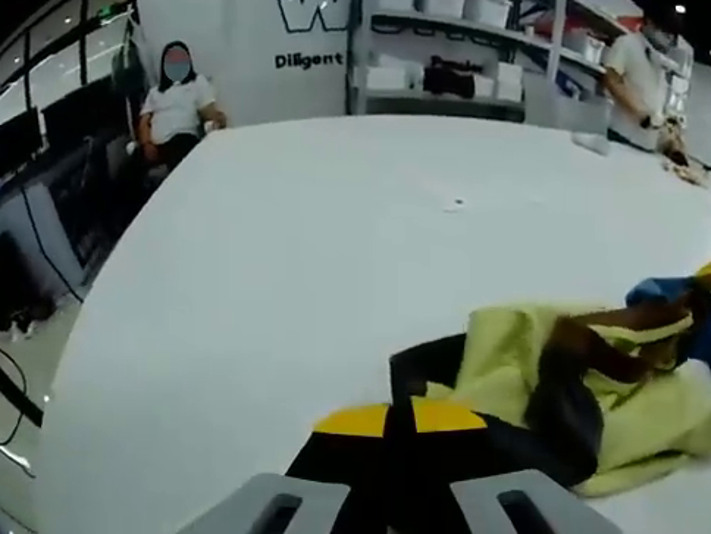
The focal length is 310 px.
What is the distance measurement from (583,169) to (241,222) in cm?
74.7

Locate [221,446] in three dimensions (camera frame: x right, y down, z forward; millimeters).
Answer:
(-89, 111, 161)

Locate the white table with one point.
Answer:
(335,247)

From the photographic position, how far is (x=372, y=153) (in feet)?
1.84

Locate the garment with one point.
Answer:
(592, 387)

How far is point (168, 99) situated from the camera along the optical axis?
142.9 cm

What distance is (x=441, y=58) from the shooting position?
2.14 metres

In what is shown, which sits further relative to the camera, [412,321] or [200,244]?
[200,244]

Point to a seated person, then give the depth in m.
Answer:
[177,106], 1.470 m

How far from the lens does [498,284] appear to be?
10.70 inches

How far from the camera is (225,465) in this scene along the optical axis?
0.15 meters

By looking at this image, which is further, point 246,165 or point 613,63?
point 613,63

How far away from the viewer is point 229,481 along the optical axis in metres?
0.14

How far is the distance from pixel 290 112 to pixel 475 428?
8.275ft

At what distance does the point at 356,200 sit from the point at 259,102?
2187mm

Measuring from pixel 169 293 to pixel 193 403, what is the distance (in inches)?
5.09

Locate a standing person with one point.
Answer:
[644,78]

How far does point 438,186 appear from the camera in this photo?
44.4 cm

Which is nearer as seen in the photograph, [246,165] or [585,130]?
[246,165]

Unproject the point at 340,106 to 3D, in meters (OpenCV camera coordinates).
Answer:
(-0.157, -1.267, 2.257)

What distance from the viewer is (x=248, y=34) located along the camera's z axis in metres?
1.75
